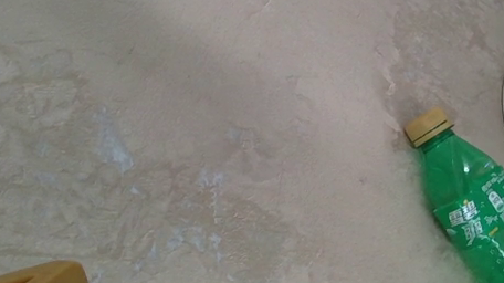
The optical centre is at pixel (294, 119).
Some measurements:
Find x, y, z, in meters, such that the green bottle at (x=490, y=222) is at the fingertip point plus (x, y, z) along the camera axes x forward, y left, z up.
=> (0.183, -0.125, -0.032)
